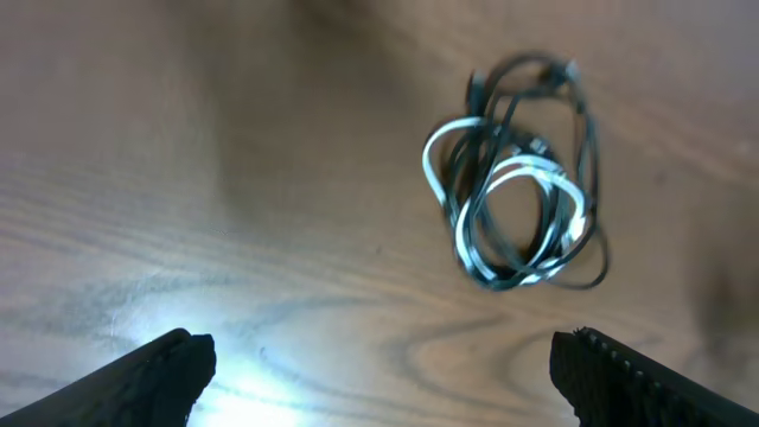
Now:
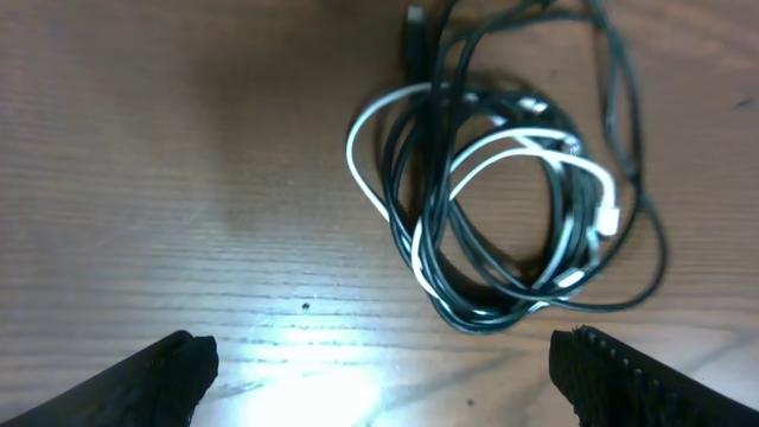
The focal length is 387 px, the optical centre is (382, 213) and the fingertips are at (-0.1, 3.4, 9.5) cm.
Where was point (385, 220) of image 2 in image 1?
[440, 203]
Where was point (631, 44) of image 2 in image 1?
[597, 126]
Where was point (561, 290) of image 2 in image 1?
[545, 269]
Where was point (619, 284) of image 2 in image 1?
[578, 275]
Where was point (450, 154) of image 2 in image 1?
[491, 164]
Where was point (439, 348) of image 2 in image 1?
[457, 301]
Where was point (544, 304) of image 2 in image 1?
[533, 278]
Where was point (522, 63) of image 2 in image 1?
[535, 121]
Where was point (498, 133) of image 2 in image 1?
[518, 157]
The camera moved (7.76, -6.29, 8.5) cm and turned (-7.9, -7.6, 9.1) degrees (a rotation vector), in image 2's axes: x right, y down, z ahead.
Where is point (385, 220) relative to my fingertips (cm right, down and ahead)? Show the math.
In image 1: (440, 203)
Lens distortion: small
Corrected for the turn = (440, 203) rotated by (7.9, 7.6, -9.1) degrees = (488, 134)
Disparity in x = 488 − 385 = 103 px
Pixels from centre = 488 − 382 = 106 px
Depth = (focal length × move right − pixels from centre × move ahead) ÷ disparity = (387 × 7.76 − 106 × 8.5) ÷ 103 = (3003.12 − 901) ÷ 103 = 2102.12 ÷ 103 = 20.4 cm
Right of the camera = (x − centre x) × depth ÷ focal length = (385 − 382) × 20.4 ÷ 387 = 0.2 cm
Down from the camera = (y − centre y) × depth ÷ focal length = (220 − 213) × 20.4 ÷ 387 = 0.4 cm
From the fingertips = (right, down, depth) − fingertips = (0.2, 0.4, 20.4) − (-0.1, 3.4, 9.5) = (0.3, -3.0, 10.9) cm
Between the fingers? no
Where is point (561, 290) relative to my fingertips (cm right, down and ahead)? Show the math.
In image 1: (545, 269)
Lens distortion: small
Corrected for the turn = (545, 269) rotated by (7.9, 7.6, -9.1) degrees = (611, 185)
Disparity in y = 185 − 290 = -105 px
Pixels from centre = 185 − 213 = -28 px
Depth = (focal length × move down − pixels from centre × move ahead) ÷ disparity = (387 × (-6.29) − (-28) × 8.5) ÷ (-105) = (-2434.23 − (-238)) ÷ (-105) = -2196.23 ÷ (-105) = 20.9 cm
Right of the camera = (x − centre x) × depth ÷ focal length = (561 − 382) × 20.9 ÷ 387 = 9.7 cm
Down from the camera = (y − centre y) × depth ÷ focal length = (290 − 213) × 20.9 ÷ 387 = 4.2 cm
From the fingertips = (right, down, depth) − fingertips = (9.7, 4.2, 20.9) − (-0.1, 3.4, 9.5) = (9.8, 0.8, 11.4) cm
Between the fingers? no
